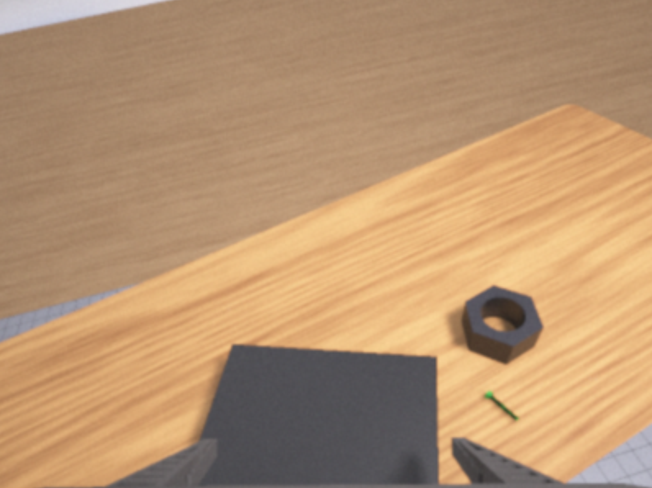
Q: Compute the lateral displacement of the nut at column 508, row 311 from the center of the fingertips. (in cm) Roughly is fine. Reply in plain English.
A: Compared with the fingertips, the nut at column 508, row 311 sits off to the side by 11 centimetres right.
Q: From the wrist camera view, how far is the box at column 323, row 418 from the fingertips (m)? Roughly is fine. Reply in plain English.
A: From the fingertips, the distance to the box at column 323, row 418 comes to 0.04 metres.
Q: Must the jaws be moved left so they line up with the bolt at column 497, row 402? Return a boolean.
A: False
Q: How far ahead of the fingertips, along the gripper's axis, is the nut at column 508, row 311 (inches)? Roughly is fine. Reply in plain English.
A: Projected onto the approach axis, the distance from the fingertips to the nut at column 508, row 311 comes to 4 inches.
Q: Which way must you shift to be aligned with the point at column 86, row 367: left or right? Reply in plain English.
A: With respect to the fingers, the point at column 86, row 367 is located on the left.
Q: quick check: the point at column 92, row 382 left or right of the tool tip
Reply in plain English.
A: Relative to the gripper, the point at column 92, row 382 is on the left.
